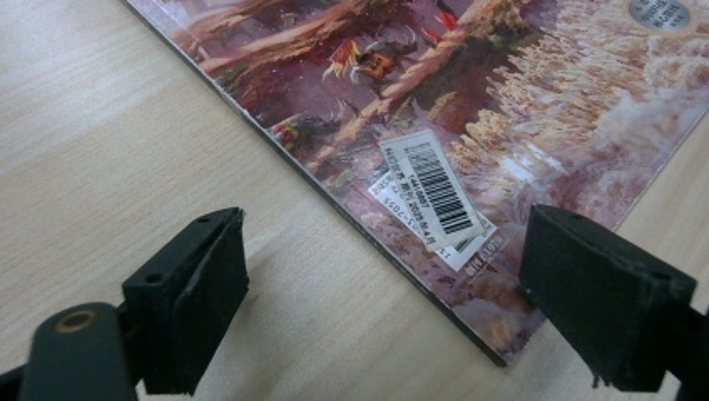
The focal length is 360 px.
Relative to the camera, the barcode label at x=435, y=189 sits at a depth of 11 cm.
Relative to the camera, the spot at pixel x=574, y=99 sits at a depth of 13 cm.
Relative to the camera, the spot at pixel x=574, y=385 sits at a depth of 9 cm.
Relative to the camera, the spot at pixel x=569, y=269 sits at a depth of 7 cm.
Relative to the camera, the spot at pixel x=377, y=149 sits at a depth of 12 cm.
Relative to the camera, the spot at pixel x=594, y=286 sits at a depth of 7 cm.
